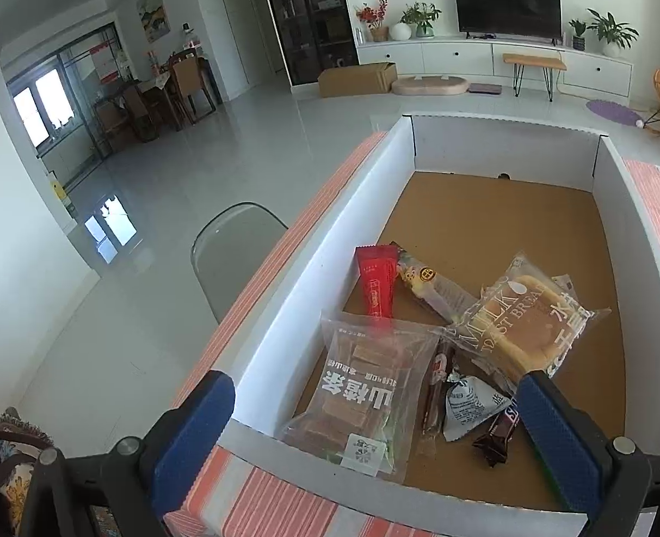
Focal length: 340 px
The extra depth of pixel (124,269) over pixel (593,136) is 1.35 m.
Pixel (540,219) lies at roughly 0.37 m from the camera.
The real-world distance between pixel (298,55) and pixel (532,98) is approximately 2.22 m.
In terms of distance to the camera, between pixel (422,1) and pixel (298,55) the larger belongs to pixel (298,55).
The estimated distance from pixel (124,269) to pixel (422,1) is 2.99 m.
